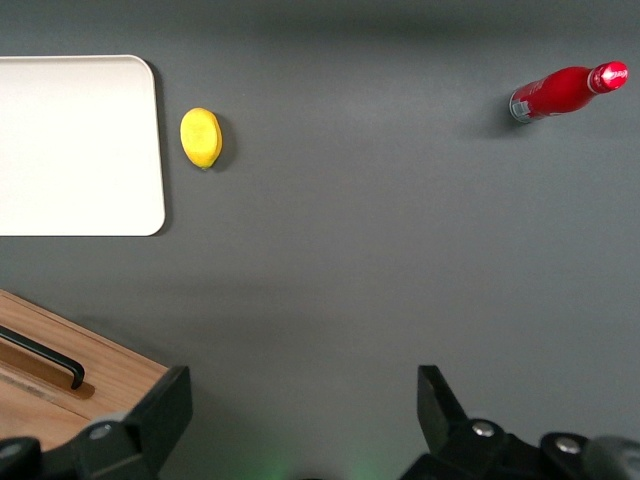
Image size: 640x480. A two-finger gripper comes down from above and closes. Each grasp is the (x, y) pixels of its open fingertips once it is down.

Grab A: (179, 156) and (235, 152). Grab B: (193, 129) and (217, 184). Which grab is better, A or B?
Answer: A

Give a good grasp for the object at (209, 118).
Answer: [[179, 139], [233, 142]]

